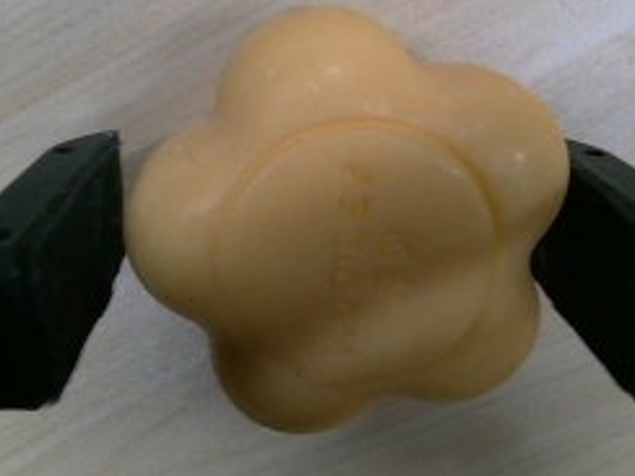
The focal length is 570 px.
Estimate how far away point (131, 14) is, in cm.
10.3
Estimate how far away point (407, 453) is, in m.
0.13
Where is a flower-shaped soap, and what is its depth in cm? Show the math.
Position in the image: (347, 248)
Opposite edges: (263, 424), (421, 62)
Span in the image = √((421 − 263)² + (424 − 62)²) = 395 px
Actual span ≈ 5.4 cm
Distance from the camera = focal length × actual span ÷ span in the image = 570 × 5.4 ÷ 395 = 7.8 cm
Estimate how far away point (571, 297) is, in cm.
8.7
